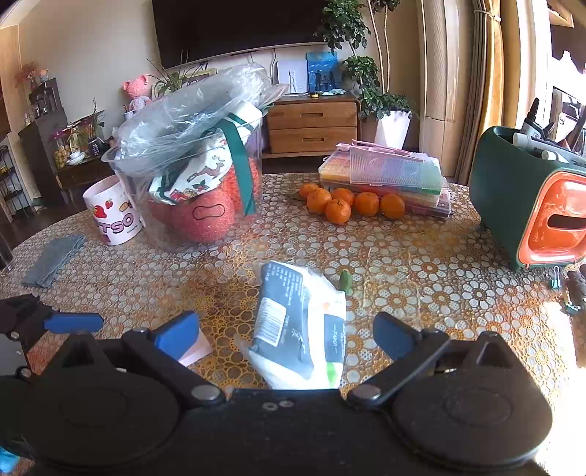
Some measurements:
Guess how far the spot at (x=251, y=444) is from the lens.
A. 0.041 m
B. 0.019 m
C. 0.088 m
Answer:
A
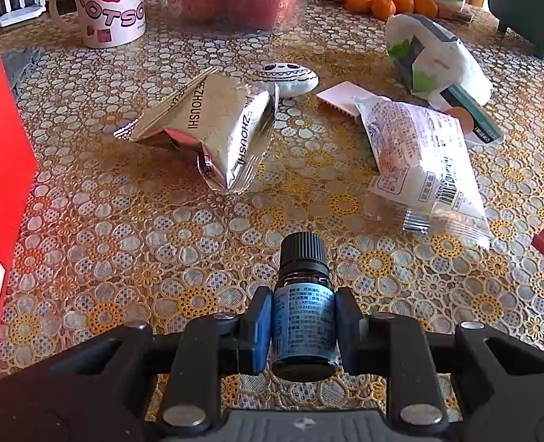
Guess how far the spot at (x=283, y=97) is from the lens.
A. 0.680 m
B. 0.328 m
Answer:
B
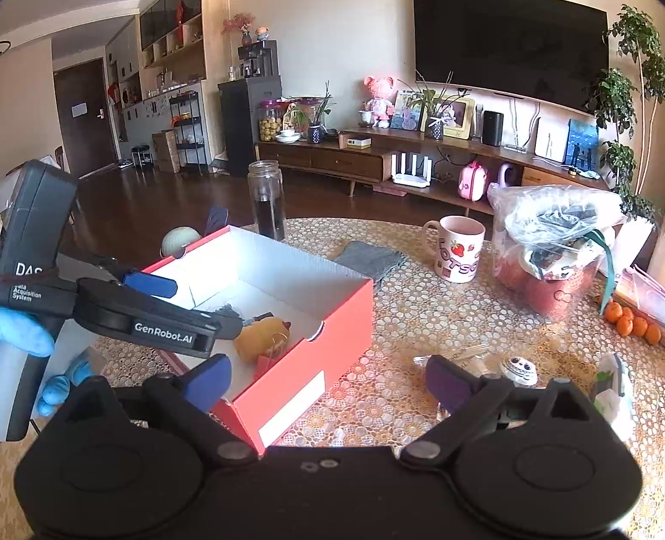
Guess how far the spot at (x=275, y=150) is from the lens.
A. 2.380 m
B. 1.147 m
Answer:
A
